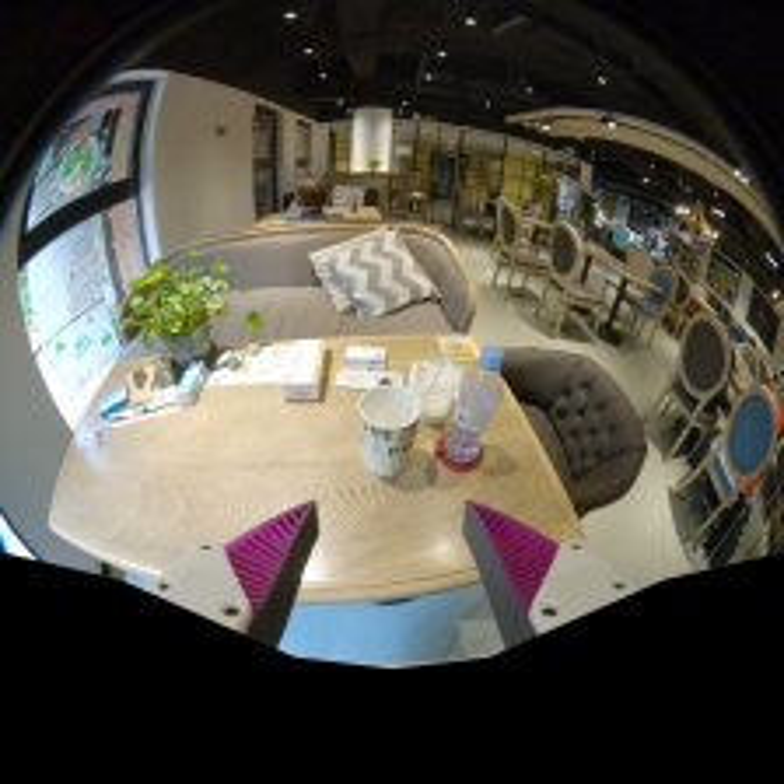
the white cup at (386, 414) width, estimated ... 7.3 cm
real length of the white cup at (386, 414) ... 14.6 cm
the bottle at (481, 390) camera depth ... 40.7 cm
